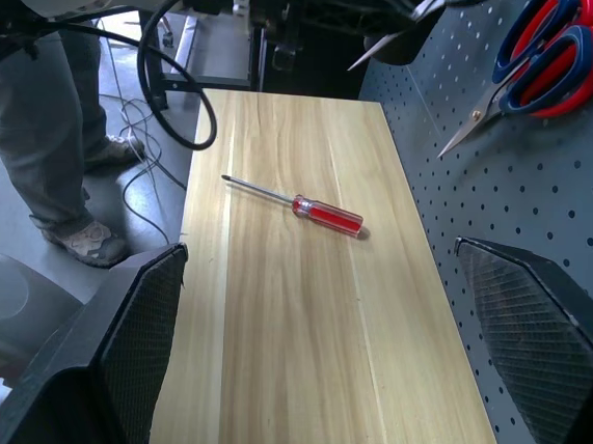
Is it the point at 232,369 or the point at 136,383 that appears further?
the point at 232,369

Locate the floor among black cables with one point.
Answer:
(147, 146)

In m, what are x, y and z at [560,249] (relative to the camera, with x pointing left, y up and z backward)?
(-0.188, -0.020, -0.298)

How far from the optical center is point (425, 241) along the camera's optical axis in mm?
494

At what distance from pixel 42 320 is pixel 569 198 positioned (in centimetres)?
43.8

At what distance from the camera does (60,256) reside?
1163 mm

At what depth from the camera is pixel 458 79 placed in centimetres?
44.8

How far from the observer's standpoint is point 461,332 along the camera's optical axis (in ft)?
1.36

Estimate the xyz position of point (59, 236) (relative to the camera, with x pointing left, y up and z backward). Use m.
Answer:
(0.661, -0.039, -1.107)

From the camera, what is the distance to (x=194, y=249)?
17.30 inches

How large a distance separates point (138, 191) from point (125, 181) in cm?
7.1

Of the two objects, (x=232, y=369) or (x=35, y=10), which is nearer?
(x=35, y=10)

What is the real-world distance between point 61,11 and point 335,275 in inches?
13.05

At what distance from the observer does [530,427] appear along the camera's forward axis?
80 millimetres

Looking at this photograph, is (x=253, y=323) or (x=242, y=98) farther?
(x=242, y=98)

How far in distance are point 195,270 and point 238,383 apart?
0.413ft

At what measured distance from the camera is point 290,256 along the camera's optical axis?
1.472 feet

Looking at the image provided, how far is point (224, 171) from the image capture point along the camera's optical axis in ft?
1.73
